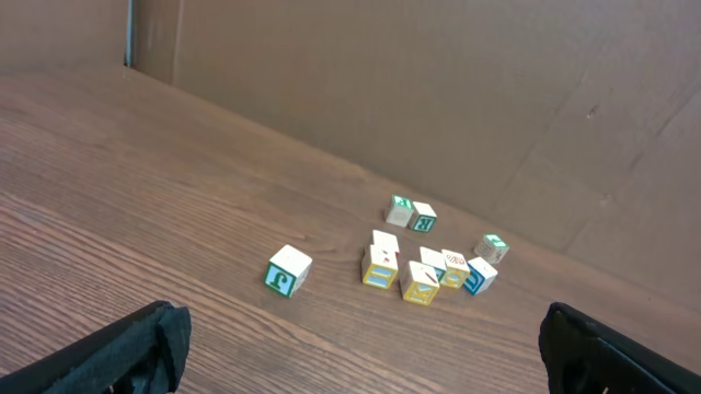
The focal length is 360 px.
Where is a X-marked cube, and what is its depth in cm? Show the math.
Location: (378, 264)
Opposite edges: (362, 261), (397, 273)
Size in pixels = √((397 − 362)² + (273 − 261)²) = 37 px
True size ≈ 3.9 cm
Distance from the camera = focal length × true size ÷ size in pixels = 360 × 3.9 ÷ 37 = 37.9 cm
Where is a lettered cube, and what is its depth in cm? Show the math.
Location: (420, 285)
Opposite edges: (400, 276), (438, 291)
Size in pixels = √((438 − 400)² + (291 − 276)²) = 41 px
True size ≈ 4.2 cm
Distance from the camera = focal length × true size ÷ size in pixels = 360 × 4.2 ÷ 41 = 36.9 cm
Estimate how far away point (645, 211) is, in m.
0.56
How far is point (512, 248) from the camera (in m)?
0.57
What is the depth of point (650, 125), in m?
0.51
